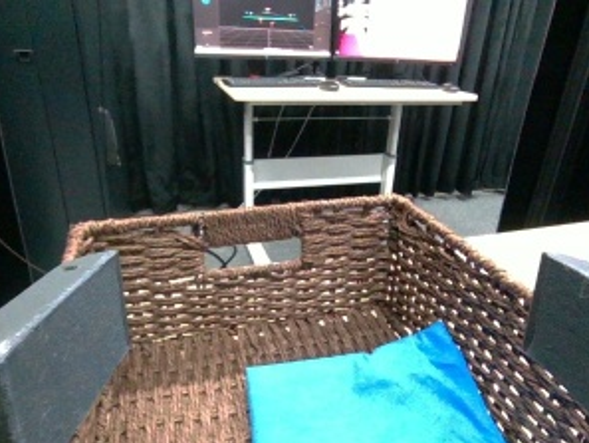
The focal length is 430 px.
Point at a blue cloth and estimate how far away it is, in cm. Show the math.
Position in the image: (373, 412)
Endpoints: (248, 399), (480, 399)
Size in pixels = 480 - 248 = 232 px
Real size: about 15.5 cm
Depth = focal length * real size / size in pixels = 430 * 15.5 / 232 = 28.7 cm
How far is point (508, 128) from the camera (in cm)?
271.8
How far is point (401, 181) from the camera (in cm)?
267.3
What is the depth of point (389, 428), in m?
0.276
